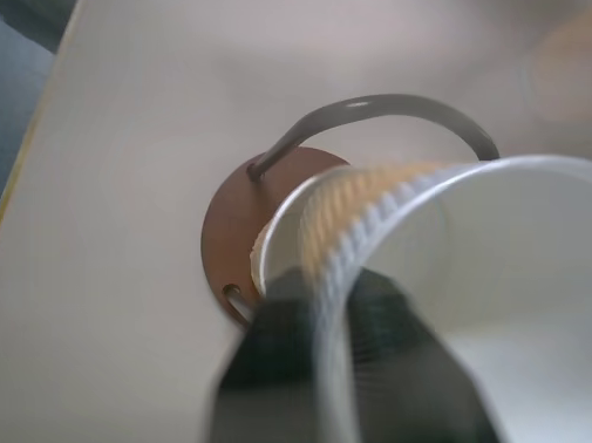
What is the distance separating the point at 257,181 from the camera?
24.8 centimetres

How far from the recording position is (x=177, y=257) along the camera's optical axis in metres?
0.24

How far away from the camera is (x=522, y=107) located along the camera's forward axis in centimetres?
29.8

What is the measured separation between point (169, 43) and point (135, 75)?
0.03 metres

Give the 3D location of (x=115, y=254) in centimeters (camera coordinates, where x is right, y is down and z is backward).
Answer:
(-9.3, 1.7, -23.4)

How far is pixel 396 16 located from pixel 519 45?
0.09 m

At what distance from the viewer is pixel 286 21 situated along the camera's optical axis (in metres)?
0.26

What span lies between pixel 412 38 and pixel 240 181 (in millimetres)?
136

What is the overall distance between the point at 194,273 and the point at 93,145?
0.274 feet

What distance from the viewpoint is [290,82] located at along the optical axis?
0.26 metres

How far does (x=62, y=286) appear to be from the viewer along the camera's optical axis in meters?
0.23

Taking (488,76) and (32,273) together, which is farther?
(488,76)

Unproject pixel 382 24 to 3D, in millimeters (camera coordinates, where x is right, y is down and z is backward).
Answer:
(51, -116, -276)

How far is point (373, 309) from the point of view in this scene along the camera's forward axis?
0.07 meters

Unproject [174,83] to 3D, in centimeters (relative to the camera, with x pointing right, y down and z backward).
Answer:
(-6.5, -7.3, -24.4)

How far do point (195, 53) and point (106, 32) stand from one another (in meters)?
0.05

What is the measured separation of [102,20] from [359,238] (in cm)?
22.0

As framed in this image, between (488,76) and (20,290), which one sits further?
(488,76)

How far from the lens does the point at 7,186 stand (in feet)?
0.73

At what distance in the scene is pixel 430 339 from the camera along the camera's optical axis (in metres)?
0.07
